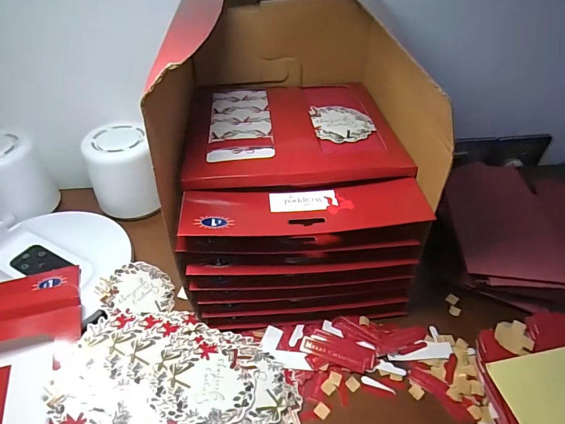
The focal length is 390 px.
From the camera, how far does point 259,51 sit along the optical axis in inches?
16.68

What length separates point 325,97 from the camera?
1.360 ft

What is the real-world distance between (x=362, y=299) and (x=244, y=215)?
148mm

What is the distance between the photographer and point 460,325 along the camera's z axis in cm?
37.5

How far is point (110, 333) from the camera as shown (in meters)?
0.319

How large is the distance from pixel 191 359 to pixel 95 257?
0.155m

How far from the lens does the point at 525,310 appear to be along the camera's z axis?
1.226 ft

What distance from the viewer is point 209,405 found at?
0.954 ft

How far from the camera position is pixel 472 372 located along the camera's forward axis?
13.05 inches

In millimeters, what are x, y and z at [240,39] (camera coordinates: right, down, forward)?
(-45, -184, 411)

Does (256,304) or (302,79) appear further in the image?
(302,79)

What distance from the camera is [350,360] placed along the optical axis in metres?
0.341

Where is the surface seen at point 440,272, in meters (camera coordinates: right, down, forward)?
(0.169, 0.065, 0.412)

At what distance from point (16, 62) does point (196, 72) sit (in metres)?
0.258

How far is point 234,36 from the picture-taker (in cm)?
40.7

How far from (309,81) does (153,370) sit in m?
0.350

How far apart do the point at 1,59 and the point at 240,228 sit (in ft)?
1.392

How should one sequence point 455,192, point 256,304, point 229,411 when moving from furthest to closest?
point 455,192
point 256,304
point 229,411

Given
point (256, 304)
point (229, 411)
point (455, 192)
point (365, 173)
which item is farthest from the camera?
point (455, 192)

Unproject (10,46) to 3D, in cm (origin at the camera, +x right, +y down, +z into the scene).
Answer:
(-34.5, -21.1, 48.9)

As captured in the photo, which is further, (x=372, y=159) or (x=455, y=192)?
(x=455, y=192)

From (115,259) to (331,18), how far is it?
34.1 centimetres
